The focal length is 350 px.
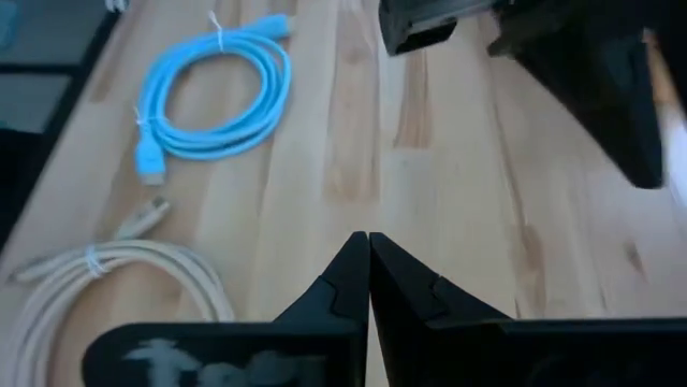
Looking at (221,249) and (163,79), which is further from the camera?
(163,79)

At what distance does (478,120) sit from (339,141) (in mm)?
117

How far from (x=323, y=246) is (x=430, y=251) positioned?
75 millimetres

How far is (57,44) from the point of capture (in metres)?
0.35

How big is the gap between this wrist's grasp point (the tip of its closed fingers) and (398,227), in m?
0.14

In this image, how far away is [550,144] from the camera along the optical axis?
0.28 meters

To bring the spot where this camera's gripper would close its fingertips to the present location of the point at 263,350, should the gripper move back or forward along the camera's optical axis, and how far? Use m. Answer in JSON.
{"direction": "back", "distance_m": 0.074}

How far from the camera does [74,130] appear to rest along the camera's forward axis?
0.989 ft

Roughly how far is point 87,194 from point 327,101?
0.21 meters

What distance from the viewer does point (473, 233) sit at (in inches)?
9.66

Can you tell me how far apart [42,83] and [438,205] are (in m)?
0.38

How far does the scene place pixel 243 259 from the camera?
0.797ft

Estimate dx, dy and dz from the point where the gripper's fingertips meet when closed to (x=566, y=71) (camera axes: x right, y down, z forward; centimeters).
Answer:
(7.5, -6.4, 2.1)

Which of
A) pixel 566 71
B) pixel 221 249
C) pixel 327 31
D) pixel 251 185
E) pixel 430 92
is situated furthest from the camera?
pixel 327 31

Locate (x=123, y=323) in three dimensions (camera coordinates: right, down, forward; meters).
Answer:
(-0.147, 0.088, 0.233)

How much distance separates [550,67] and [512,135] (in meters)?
0.16

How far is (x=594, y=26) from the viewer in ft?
0.35

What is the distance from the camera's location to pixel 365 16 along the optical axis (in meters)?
0.35

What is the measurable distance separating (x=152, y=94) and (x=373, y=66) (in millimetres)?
195

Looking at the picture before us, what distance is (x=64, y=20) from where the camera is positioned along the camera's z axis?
371mm

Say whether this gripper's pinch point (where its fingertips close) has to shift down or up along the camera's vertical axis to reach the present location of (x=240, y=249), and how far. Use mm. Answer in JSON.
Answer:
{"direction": "down", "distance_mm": 22}

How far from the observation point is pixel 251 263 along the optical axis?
24.2cm

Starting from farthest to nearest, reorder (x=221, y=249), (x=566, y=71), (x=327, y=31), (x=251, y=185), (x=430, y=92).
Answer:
1. (x=327, y=31)
2. (x=430, y=92)
3. (x=251, y=185)
4. (x=221, y=249)
5. (x=566, y=71)

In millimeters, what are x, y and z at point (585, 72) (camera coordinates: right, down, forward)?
(87, -43, 123)

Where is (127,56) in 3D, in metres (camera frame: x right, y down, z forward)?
(-0.212, -0.134, 0.342)

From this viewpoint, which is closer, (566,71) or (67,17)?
(566,71)
